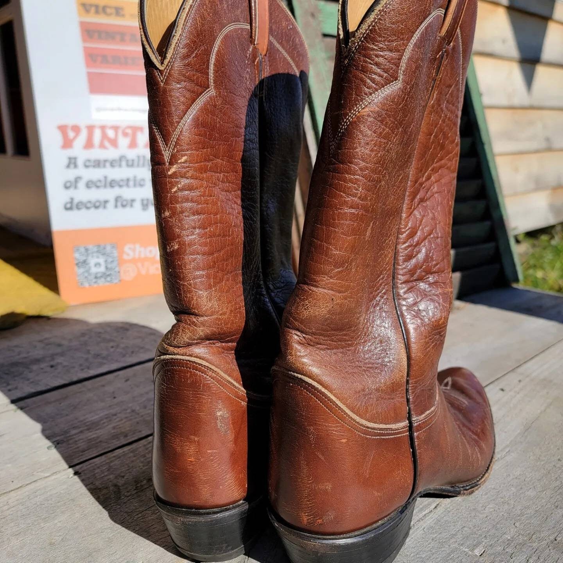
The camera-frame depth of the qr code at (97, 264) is 1.098 m.
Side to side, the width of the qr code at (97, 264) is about 0.060 m.
